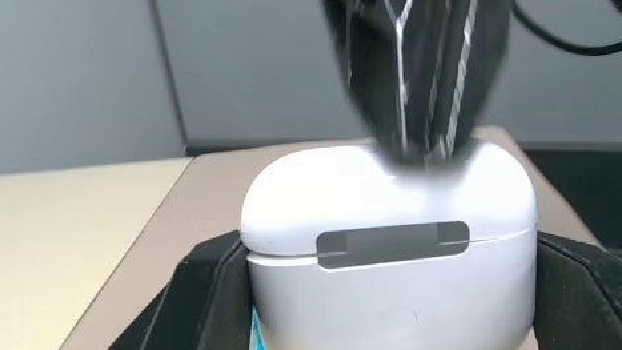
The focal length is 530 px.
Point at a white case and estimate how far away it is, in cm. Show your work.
Position in the image: (389, 285)
Edges: (250, 274), (535, 251)
Apparent span = √((535 − 250)² + (274 − 251)²) = 286 px
Actual span ≈ 4.8 cm
Distance = focal length × actual span / apparent span = 530 × 4.8 / 286 = 8.9 cm
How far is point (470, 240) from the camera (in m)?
0.08
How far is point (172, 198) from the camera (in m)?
0.55
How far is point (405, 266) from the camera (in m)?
0.08
